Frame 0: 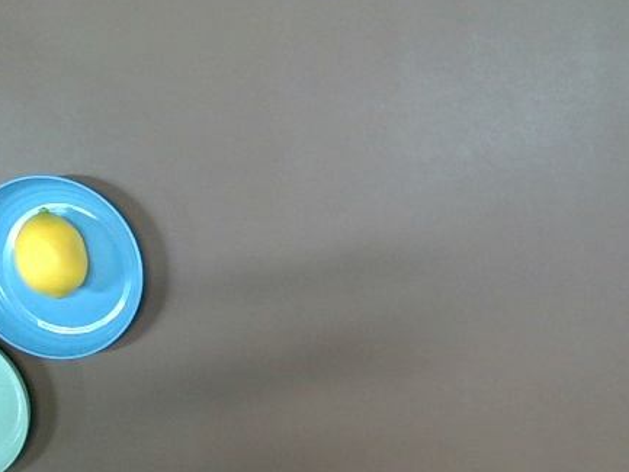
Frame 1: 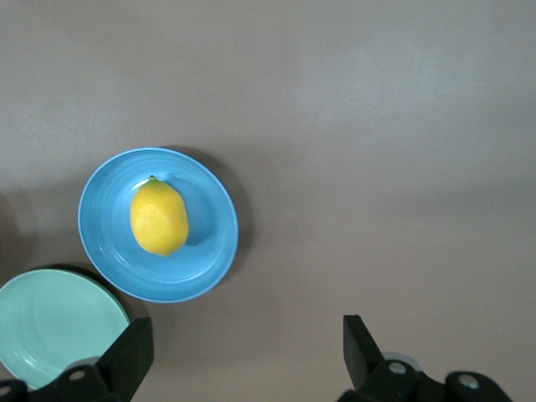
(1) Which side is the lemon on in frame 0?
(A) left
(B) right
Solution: A
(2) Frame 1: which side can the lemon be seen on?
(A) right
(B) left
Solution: B
